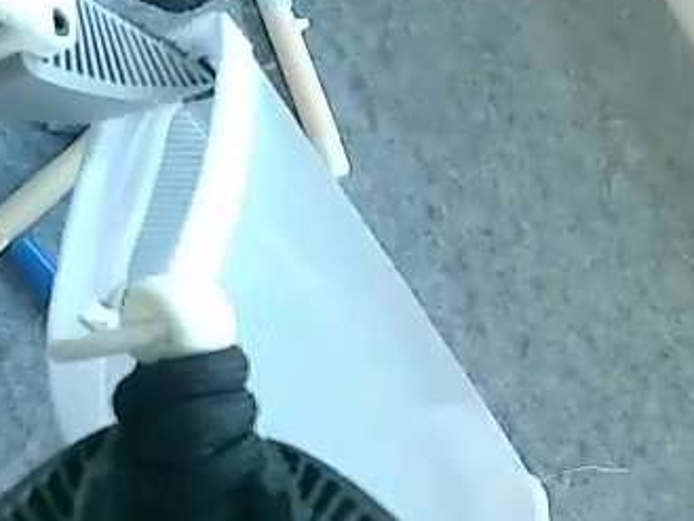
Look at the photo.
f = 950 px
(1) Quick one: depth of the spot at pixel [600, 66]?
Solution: ~47.3 cm
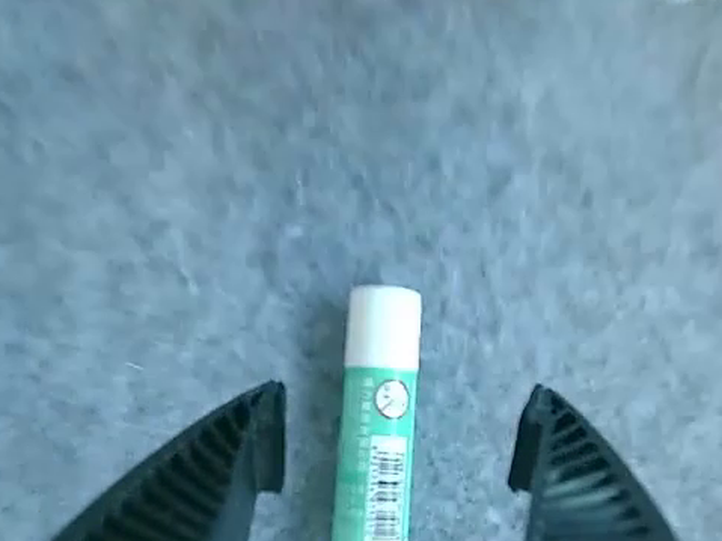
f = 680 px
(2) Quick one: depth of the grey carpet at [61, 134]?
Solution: ~19.8 cm
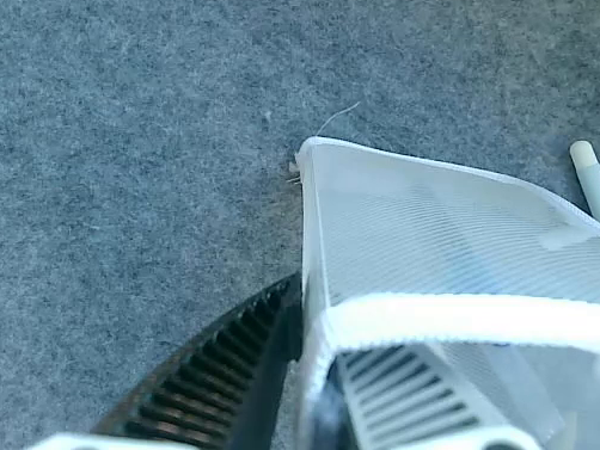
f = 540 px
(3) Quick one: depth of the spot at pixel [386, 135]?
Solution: ~29.3 cm
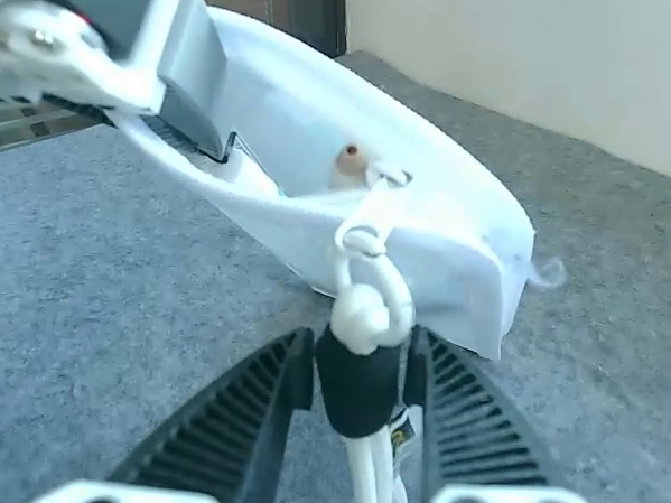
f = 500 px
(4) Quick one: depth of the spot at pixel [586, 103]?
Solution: ~45.3 cm
